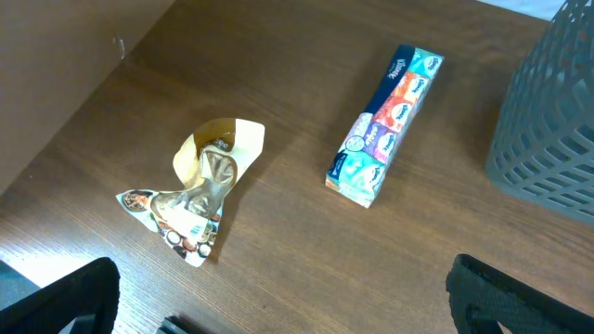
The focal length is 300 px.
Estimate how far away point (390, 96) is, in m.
0.443
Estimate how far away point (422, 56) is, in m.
0.469
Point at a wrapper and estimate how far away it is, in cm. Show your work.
Location: (180, 213)
Edge pixels: (157, 232), (250, 121)
Span in the image = √((250 - 157)² + (232 - 121)²) = 145 px
Physical span ≈ 19.9 cm
Distance from the camera = focal length · physical span / span in the image = 300 · 19.9 / 145 = 41.2 cm
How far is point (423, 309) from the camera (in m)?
0.389
